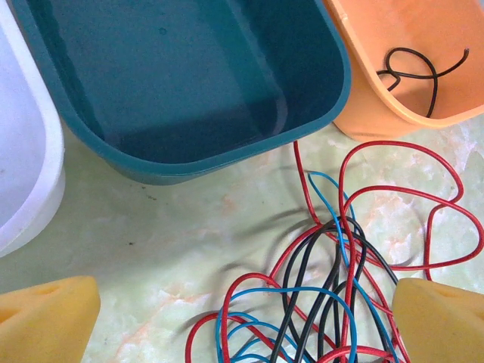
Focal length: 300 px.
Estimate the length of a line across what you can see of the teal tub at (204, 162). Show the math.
Physical size ≈ 15.4 cm
Edges: (49, 92), (349, 92)
Size in the image = 349 − 49 = 300 px
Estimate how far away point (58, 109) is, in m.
0.12
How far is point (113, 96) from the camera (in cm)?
19.3
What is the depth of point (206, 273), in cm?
18.7
